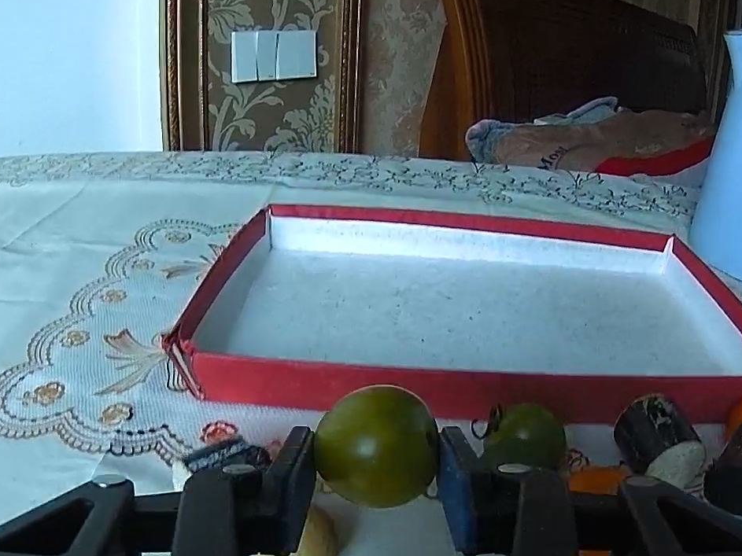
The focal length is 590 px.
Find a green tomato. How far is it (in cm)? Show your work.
Position in the image: (378, 446)
Edge pixels: (376, 385), (376, 508)
Size in the image = 508 - 385 = 123 px
Real size ≈ 3.1 cm
Distance = focal length · real size / size in the image = 590 · 3.1 / 123 = 14.9 cm
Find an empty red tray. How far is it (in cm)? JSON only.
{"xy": [461, 387], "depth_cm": 25.5}
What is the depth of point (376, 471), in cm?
13.6
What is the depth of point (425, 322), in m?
0.349
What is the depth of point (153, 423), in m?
0.256
